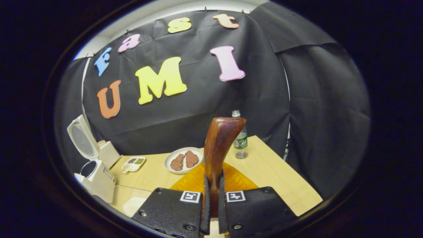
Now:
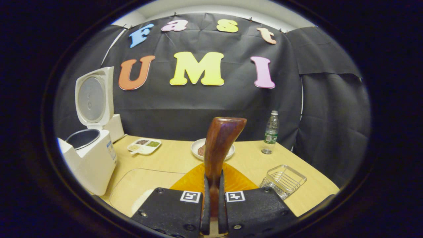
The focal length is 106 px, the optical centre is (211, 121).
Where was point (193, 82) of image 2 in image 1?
[158, 96]
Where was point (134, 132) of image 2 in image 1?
[128, 152]
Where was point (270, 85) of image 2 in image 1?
[239, 75]
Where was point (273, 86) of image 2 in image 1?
[242, 75]
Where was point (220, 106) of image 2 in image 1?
[190, 113]
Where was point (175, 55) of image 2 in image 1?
[136, 74]
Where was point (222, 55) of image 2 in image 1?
[179, 59]
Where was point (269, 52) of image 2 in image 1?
[232, 38]
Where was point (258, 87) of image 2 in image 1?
[225, 81]
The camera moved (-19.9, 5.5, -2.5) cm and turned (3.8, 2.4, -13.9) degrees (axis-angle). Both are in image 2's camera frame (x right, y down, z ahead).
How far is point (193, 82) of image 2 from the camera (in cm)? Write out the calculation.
In image 1: (158, 96)
Lens distortion: too large to triangulate
Depth by eye ≈ 61.6 cm
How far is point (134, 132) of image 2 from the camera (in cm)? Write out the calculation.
In image 1: (128, 152)
Lens distortion: too large to triangulate
Depth by eye ≈ 59.7 cm
